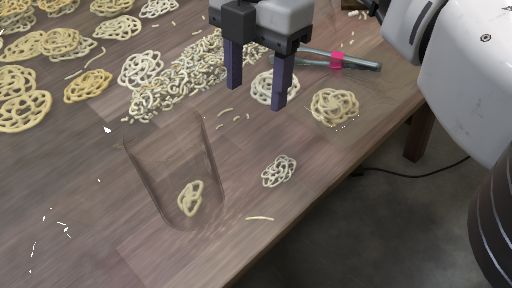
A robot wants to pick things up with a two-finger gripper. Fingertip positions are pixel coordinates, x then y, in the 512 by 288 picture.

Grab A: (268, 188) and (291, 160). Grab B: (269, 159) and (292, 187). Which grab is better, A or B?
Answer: B

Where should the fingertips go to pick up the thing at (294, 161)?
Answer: [[267, 162], [294, 186]]

